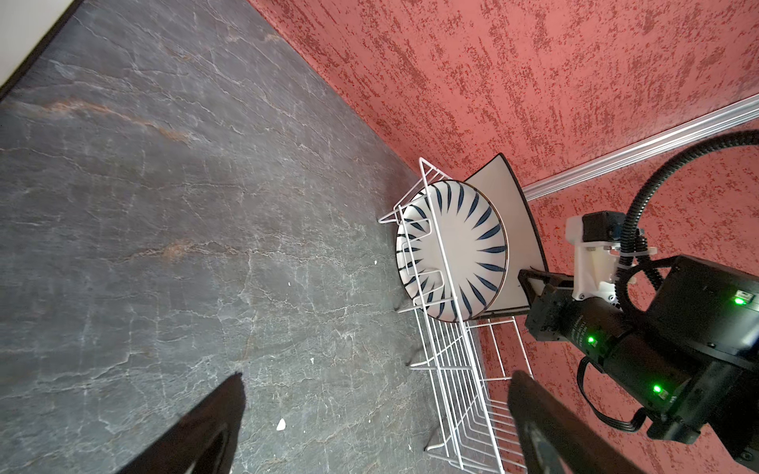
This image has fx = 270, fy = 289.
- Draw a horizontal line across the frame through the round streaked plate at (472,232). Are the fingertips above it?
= no
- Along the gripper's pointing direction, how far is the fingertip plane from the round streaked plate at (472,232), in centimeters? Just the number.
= 27.8
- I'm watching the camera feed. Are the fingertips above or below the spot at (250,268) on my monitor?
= below
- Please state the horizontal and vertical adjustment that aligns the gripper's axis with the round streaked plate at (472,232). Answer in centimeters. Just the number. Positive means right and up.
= [+14.1, -7.9]
